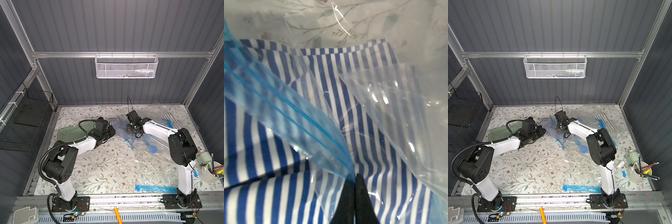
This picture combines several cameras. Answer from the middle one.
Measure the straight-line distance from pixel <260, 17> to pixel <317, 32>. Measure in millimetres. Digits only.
80
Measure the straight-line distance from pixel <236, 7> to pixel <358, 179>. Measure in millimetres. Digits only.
252
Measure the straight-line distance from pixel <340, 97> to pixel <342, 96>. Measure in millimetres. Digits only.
2
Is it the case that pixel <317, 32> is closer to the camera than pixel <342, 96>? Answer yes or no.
no
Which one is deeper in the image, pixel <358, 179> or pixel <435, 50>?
pixel <435, 50>
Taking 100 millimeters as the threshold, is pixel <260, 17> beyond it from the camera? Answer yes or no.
yes
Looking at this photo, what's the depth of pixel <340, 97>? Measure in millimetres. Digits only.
144
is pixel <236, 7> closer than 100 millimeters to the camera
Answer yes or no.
no
